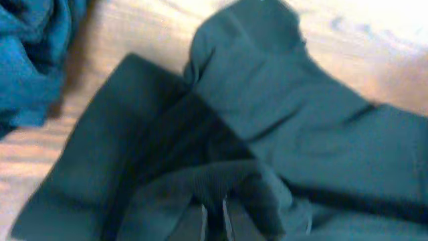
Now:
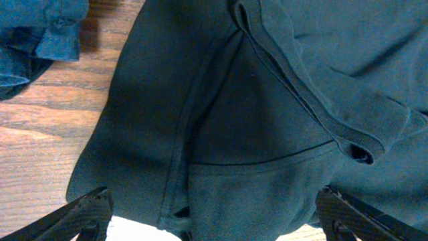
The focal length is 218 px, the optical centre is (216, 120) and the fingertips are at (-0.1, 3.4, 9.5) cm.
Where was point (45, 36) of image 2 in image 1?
[21, 111]
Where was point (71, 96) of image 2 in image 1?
[30, 152]
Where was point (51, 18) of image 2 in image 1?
[31, 101]
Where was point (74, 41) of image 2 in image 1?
[42, 114]
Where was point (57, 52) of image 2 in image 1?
[27, 121]
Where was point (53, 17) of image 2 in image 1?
[32, 101]
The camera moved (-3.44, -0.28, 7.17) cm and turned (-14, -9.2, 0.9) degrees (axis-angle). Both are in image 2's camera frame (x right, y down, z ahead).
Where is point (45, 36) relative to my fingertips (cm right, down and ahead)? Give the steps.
Same point in image 1: (21, 111)
Lens distortion: small
Without the rotation = (21, 111) rotated by (14, 9.2, -0.9) degrees = (71, 63)
Shift in y = 63 - 36 = 27 px
Pixels from centre = 63 - 120 = -57 px
Depth = (focal length * move down - pixels from centre * move ahead) / shift = (218 * (-0.28) - (-57) * 7.17) / 27 = (-61.04 - (-408.69)) / 27 = 347.65 / 27 = 12.9 cm
Right of the camera ~ -10.2 cm
Down from the camera ~ -5.1 cm
Offset = (right, down, depth) - fingertips = (-10.2, -5.1, 12.9) - (-0.1, 3.4, 9.5) = (-10.1, -8.5, 3.4) cm
Between the fingers? no
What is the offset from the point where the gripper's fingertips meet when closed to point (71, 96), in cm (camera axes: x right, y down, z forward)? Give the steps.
Same point in image 1: (30, 152)
Lens distortion: small, but there's too little parallax to triangulate reliably
Estimated depth ~ 15.7 cm
Right of the camera ~ -10.6 cm
Down from the camera ~ -1.8 cm
Offset = (right, down, depth) - fingertips = (-10.6, -1.8, 15.7) - (-0.1, 3.4, 9.5) = (-10.5, -5.2, 6.2) cm
Between the fingers? no
